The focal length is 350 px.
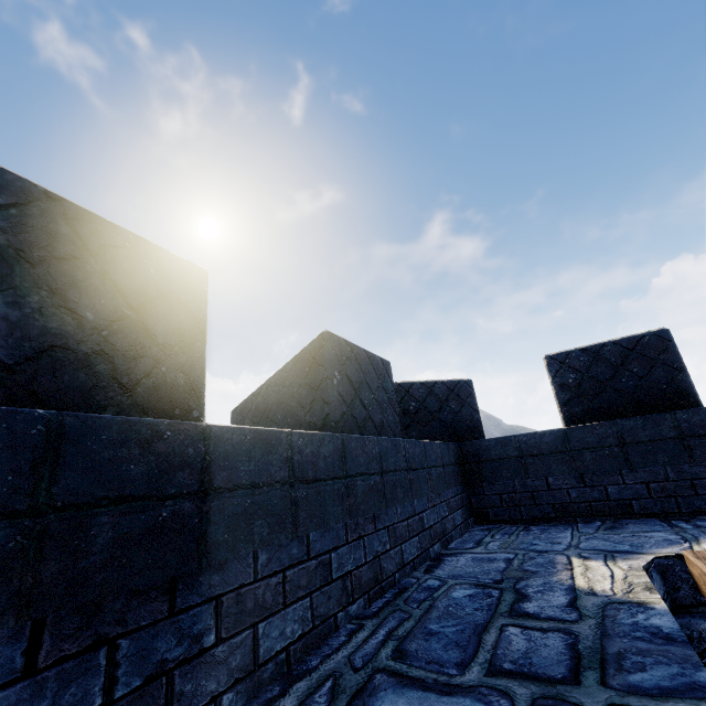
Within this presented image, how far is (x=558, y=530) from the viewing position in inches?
143

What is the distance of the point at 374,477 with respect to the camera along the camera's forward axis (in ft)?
8.46

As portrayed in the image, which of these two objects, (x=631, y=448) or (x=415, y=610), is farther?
(x=631, y=448)

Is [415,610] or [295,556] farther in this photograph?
[415,610]

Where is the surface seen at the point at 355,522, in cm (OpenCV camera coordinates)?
(2, 107, 224)

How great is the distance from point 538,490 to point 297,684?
3745mm

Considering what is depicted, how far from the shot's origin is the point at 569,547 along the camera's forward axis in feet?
9.56

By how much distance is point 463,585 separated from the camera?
231 centimetres

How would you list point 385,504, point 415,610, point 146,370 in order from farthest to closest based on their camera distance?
point 385,504 > point 415,610 > point 146,370

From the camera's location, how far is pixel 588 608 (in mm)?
1760

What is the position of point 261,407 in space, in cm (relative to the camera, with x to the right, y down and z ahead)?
(-84, 51, 327)

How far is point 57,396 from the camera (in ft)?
4.23

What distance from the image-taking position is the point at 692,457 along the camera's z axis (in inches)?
142

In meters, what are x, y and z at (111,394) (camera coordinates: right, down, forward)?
(-0.99, 0.17, 1.45)

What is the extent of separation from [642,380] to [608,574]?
290 centimetres

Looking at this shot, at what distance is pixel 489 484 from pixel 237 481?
12.7 feet

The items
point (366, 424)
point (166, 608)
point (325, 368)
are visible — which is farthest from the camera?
point (366, 424)

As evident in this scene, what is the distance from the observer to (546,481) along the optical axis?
420 cm

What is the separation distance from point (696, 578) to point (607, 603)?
983mm

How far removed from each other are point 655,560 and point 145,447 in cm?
323

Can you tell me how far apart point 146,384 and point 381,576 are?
1888 mm

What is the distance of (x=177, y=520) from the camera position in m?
1.26

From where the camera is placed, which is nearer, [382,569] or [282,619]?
[282,619]
